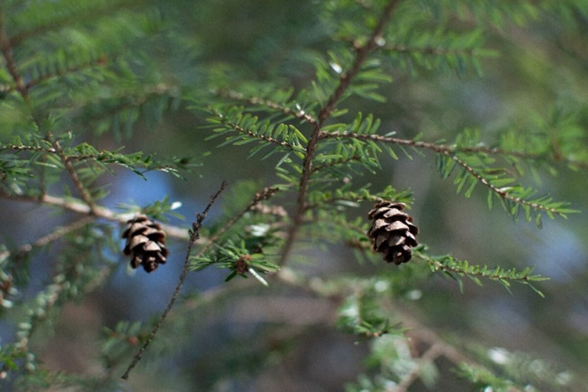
- I need the actual distance from the pine cone at pixel column 392, row 232 to the thin twig at pixel column 182, row 278, not the on-screen one.
- 64 millimeters.
- Depth-wise, which is further back, the spot at column 45, row 299 or the thin twig at pixel column 182, row 278?
- The spot at column 45, row 299.
- How far does the camera sit from the pine cone at pixel column 392, row 232?
- 248 millimeters.
- What depth does the camera see the spot at column 84, row 50 at?
- 293 millimeters.
- Give me the depth of the spot at column 132, row 328.
- 302 millimeters.
